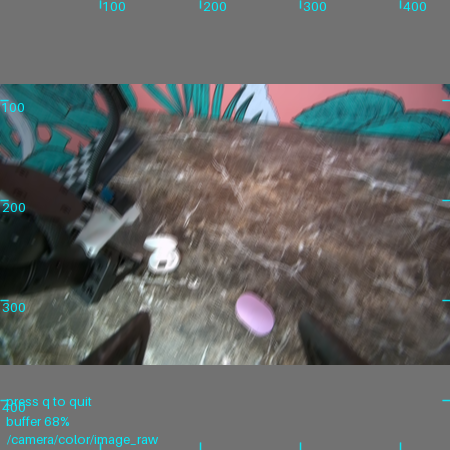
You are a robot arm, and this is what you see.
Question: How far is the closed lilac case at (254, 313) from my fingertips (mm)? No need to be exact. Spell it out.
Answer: One hundred fifty-nine millimetres

